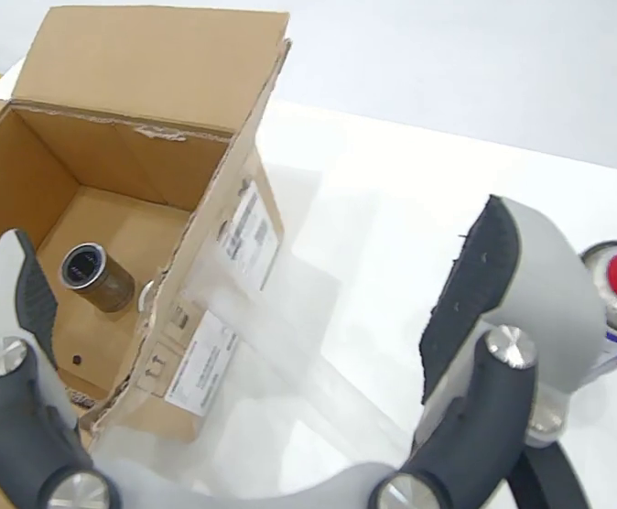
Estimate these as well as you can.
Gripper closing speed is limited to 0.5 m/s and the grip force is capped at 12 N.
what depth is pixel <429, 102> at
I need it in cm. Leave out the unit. 144.7
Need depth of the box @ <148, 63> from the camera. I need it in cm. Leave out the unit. 38.3
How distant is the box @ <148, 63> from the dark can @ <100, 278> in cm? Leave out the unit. 21.3
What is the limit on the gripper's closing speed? 0.5 m/s
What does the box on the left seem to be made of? It seems to be made of brown corrugated cardboard.
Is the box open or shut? The box is open, with a flap raised at the back.
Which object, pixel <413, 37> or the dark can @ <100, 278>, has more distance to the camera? pixel <413, 37>
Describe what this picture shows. A two-fingered gripper is held over a white surface, with a brown box holding a dark-topped cylinder on the left and part of a container with some red on it at the right edge.
